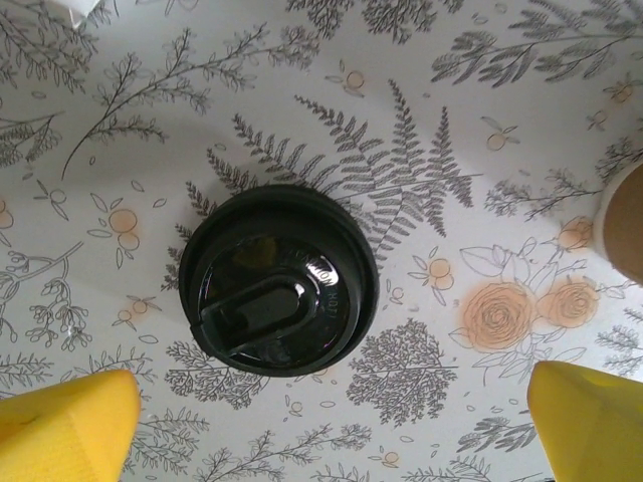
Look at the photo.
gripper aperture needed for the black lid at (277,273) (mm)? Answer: 82mm
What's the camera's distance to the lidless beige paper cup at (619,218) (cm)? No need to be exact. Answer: Looks like 18cm.
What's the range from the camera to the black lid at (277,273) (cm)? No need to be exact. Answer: It's about 16cm away.
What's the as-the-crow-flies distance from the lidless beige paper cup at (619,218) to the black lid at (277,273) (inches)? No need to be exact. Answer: Somewhere around 6in.
